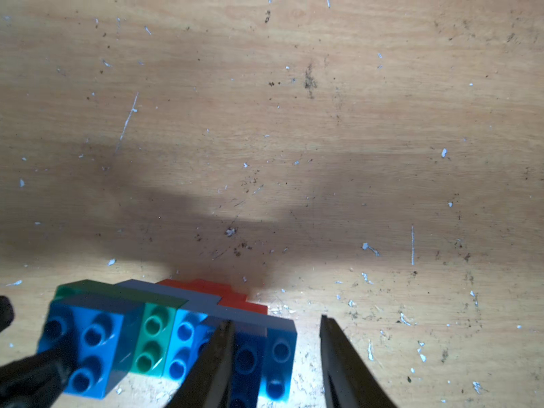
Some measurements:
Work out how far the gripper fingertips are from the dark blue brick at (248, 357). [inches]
roughly 0.5 in
